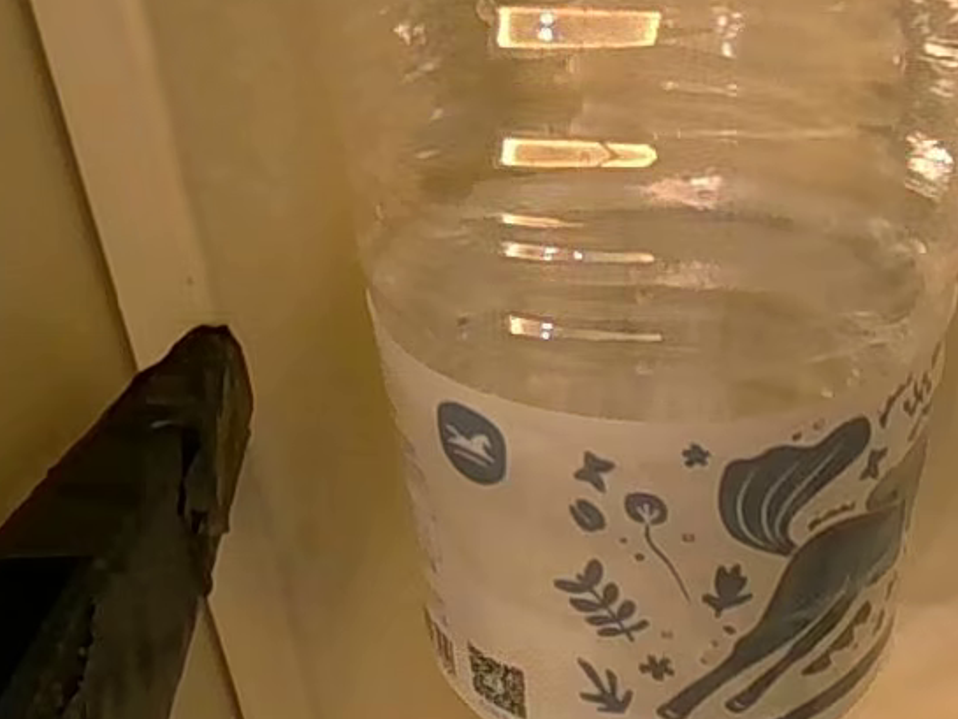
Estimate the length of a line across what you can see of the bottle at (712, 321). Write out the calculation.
Actual span: about 6.5 cm
Opposite edges: (371, 321), (950, 321)
Span in pixels = 950 - 371 = 579 px
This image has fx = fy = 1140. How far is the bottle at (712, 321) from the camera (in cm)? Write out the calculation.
Depth = focal length * actual span / span in pixels = 1140 * 6.5 / 579 = 12.8 cm
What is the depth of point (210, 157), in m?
0.12
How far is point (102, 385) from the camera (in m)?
0.12
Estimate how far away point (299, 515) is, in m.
0.15
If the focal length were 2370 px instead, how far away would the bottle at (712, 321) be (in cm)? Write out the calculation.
Depth = focal length * actual span / span in pixels = 2370 * 6.5 / 579 = 26.6 cm
